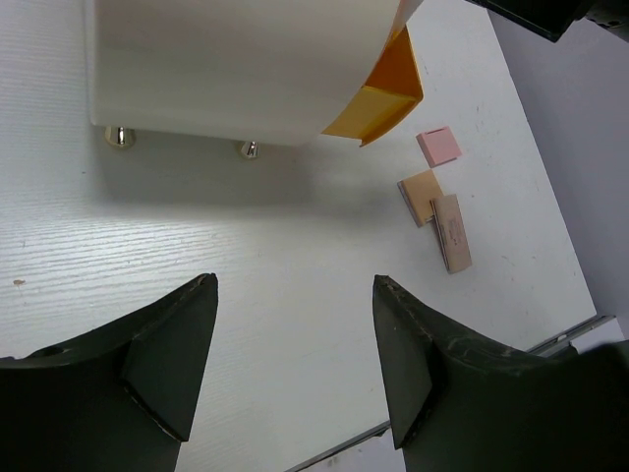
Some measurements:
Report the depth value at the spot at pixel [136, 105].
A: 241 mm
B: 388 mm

A

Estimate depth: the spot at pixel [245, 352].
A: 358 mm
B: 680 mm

A

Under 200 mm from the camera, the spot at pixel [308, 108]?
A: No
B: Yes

A

